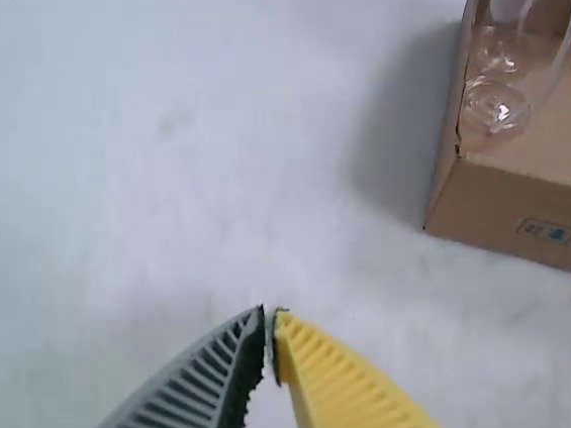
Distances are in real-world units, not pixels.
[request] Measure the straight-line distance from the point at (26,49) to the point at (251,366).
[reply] approximately 25.6 cm
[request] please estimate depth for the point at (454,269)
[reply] approximately 20.2 cm
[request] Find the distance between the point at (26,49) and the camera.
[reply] approximately 27.6 cm
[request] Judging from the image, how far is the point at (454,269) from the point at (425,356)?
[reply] approximately 4.3 cm
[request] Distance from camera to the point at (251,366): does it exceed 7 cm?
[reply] yes
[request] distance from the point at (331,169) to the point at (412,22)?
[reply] approximately 11.8 cm
